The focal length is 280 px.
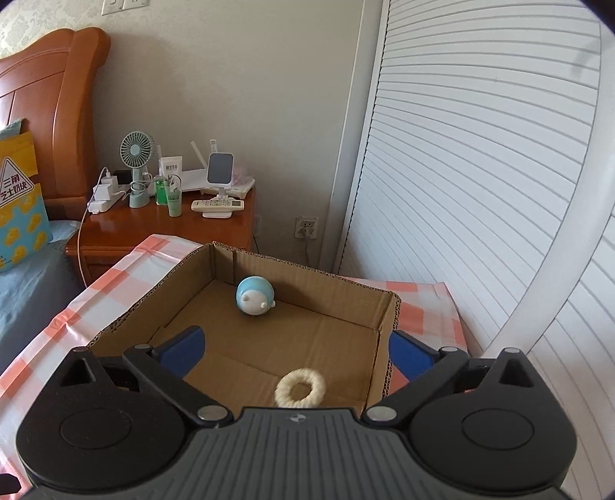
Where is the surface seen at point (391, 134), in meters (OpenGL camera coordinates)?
(0.241, 0.341, -0.666)

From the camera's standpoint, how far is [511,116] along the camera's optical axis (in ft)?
0.905

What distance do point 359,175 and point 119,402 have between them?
36.64 inches

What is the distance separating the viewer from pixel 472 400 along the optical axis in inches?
2.15

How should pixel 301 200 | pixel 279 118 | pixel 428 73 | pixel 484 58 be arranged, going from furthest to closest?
pixel 301 200
pixel 279 118
pixel 428 73
pixel 484 58

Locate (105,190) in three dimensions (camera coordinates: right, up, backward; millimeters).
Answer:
(-535, 209, -643)

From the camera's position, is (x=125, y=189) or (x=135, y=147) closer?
(x=135, y=147)

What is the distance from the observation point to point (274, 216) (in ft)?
3.352

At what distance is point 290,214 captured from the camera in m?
1.024

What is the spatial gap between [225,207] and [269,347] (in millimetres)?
468

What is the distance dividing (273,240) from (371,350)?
31.36 inches

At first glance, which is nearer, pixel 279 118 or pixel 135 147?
pixel 135 147

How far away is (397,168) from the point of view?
646 mm

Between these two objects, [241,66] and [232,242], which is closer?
[232,242]

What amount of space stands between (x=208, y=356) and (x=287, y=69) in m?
0.817

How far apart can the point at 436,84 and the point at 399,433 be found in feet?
2.010

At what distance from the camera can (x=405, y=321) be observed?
379 millimetres

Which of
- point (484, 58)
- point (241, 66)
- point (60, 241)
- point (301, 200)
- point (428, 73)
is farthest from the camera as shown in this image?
point (301, 200)

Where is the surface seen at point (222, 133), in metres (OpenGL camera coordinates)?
(-0.240, 0.419, -0.818)

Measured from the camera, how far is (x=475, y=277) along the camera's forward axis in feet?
1.270

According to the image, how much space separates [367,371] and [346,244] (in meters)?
0.748

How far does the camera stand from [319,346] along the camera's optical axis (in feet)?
1.074

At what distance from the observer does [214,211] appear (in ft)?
2.272
